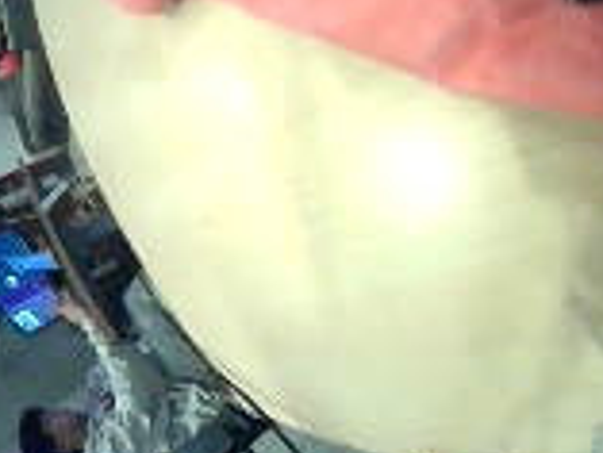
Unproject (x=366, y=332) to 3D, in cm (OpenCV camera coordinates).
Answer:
(3.3, 5.4, 13.9)

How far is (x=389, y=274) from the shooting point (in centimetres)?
11.5

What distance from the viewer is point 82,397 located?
959mm

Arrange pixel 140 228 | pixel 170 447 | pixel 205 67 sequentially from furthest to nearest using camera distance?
pixel 170 447 > pixel 140 228 > pixel 205 67

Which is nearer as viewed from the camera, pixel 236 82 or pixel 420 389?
pixel 236 82

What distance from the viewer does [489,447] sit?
0.406 feet

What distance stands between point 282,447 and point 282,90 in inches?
84.65

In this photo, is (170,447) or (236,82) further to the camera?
(170,447)

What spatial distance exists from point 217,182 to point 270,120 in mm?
57

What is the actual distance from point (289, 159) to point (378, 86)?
0.157 feet

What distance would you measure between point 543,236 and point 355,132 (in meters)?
0.071

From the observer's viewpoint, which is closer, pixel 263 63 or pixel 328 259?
pixel 263 63

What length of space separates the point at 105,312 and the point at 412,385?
1.013 meters

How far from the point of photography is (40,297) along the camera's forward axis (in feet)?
4.378

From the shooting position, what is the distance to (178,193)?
18.7 centimetres

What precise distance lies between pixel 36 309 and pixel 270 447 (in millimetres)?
1754

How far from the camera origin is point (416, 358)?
127 mm

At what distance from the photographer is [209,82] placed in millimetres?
125

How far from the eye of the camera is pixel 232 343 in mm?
256

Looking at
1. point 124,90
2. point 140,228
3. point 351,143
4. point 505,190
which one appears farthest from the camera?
point 140,228

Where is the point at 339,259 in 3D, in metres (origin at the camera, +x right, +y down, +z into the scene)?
(0.017, 0.015, 0.128)

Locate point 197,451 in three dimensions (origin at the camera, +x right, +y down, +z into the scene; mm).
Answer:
(-472, 1042, 1065)

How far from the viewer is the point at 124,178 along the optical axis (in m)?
0.239
